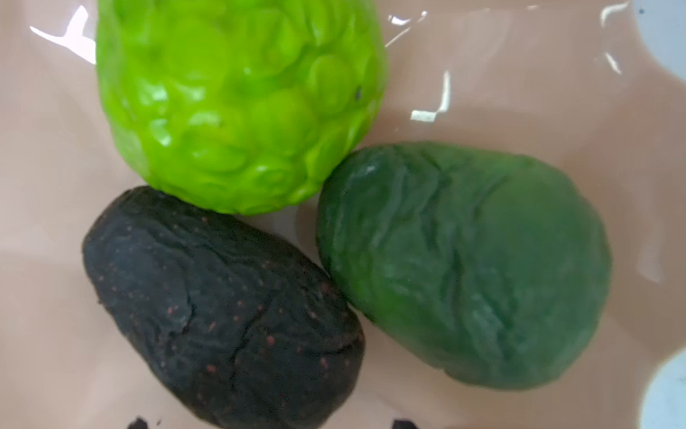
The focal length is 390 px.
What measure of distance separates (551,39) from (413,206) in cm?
7.7

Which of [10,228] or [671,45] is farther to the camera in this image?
[671,45]

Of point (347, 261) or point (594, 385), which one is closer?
point (347, 261)

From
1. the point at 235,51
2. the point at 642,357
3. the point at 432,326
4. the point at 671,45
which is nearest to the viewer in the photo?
the point at 235,51

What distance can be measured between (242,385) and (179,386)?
1.6 cm

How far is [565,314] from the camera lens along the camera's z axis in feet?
0.31

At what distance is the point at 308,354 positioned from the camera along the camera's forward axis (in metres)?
0.09

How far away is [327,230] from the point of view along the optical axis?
0.10 m

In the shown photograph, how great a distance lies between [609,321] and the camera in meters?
0.12

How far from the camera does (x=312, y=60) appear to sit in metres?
0.08

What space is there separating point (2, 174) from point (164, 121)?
3.06 inches

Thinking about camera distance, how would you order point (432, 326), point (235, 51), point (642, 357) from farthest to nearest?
point (642, 357), point (432, 326), point (235, 51)

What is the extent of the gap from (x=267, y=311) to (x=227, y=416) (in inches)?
1.03

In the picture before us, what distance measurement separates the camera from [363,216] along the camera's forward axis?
0.10m

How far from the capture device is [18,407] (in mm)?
106

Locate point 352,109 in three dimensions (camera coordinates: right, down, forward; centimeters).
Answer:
(0.1, -2.1, 8.9)

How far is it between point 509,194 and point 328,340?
52 mm

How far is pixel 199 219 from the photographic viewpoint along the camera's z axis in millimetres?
95

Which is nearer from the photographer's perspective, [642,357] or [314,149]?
[314,149]

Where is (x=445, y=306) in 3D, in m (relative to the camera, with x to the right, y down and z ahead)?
(0.021, 0.019, 0.092)

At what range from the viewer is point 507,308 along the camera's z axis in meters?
0.09

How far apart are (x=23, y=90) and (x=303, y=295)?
0.345ft

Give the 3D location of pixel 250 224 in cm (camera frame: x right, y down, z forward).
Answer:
(-2.6, 0.3, 10.5)
